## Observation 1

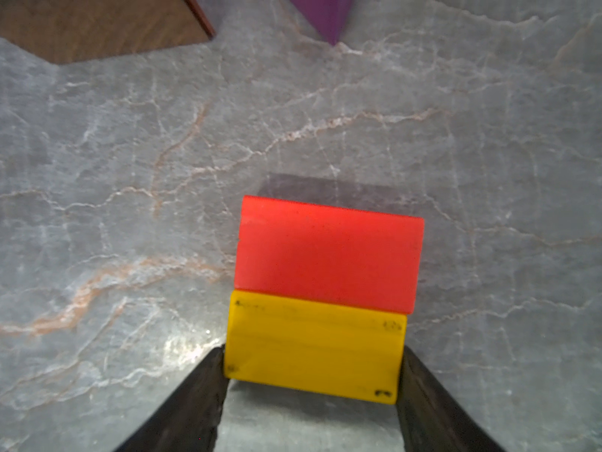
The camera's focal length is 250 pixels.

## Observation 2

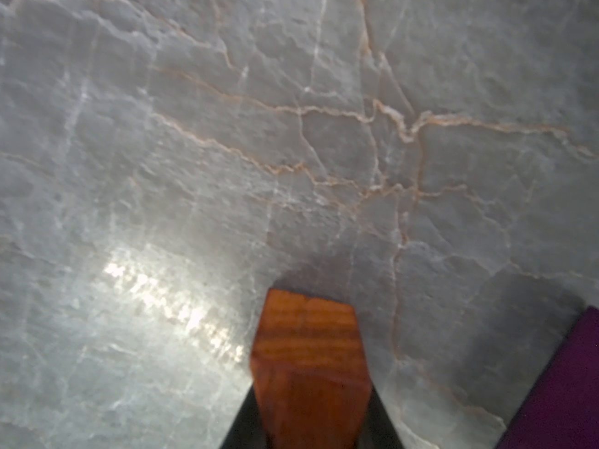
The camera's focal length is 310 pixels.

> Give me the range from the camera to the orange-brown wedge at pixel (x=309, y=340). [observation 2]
3.0 inches
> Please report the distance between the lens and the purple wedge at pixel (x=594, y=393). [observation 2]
3.2 inches
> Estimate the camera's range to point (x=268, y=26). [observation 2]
2.9 inches
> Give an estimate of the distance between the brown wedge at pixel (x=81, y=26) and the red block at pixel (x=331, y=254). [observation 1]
4.3 inches
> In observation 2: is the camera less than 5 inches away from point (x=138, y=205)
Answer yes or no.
Yes
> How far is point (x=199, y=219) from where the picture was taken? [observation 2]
3.4 inches
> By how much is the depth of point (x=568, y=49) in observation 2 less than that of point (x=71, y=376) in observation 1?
1.3 inches
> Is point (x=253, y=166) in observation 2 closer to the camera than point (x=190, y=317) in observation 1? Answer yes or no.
Yes
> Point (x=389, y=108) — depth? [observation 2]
3.0 inches
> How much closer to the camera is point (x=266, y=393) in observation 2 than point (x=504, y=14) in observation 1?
0.8 inches
